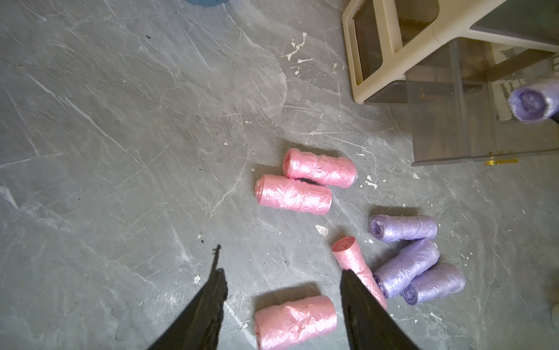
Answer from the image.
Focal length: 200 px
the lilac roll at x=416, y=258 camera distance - 29 cm.
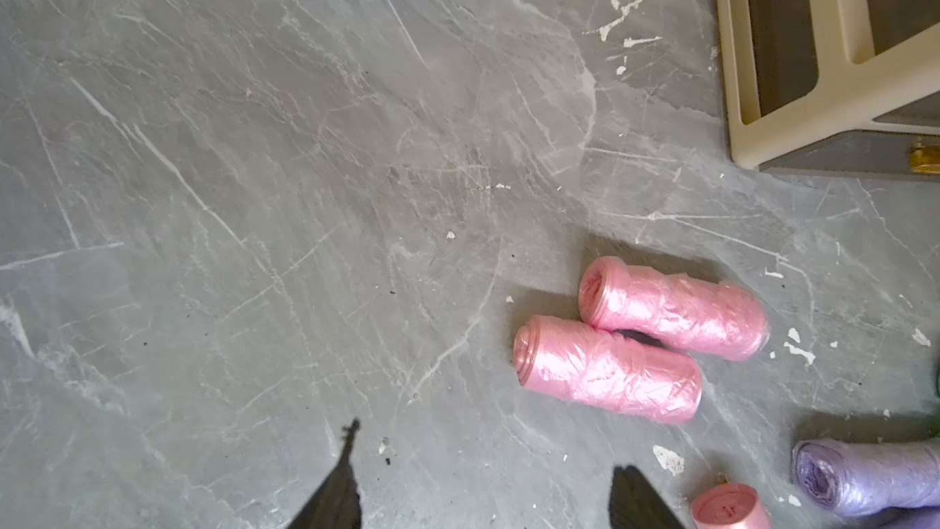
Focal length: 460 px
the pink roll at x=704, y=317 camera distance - 25 cm.
